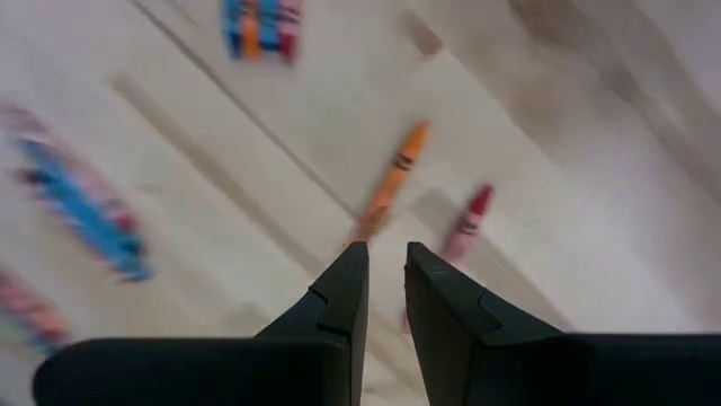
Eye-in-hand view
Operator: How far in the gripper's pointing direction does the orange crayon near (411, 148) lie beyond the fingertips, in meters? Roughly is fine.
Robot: about 0.07 meters
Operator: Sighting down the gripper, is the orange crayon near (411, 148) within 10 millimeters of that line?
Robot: no
